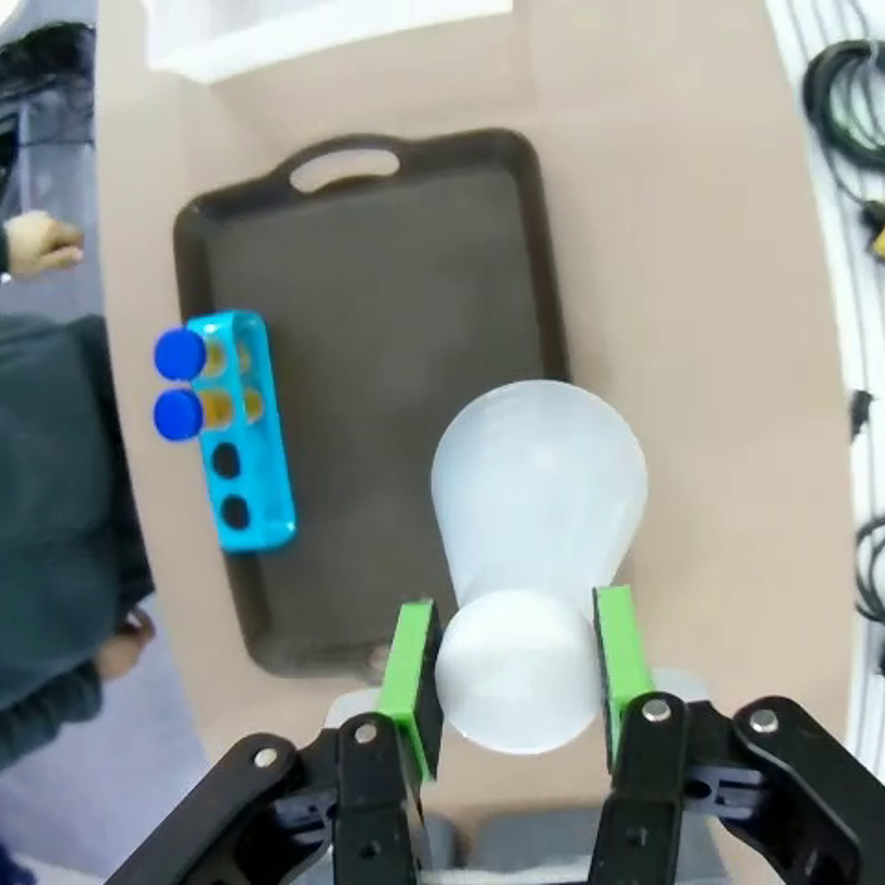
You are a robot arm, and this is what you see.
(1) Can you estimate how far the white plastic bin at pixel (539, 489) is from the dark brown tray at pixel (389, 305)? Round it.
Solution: 0.32 m
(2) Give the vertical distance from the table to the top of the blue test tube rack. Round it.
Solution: 0.12 m
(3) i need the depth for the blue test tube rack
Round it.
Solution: 0.45 m
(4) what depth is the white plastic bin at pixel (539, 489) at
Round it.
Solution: 0.20 m
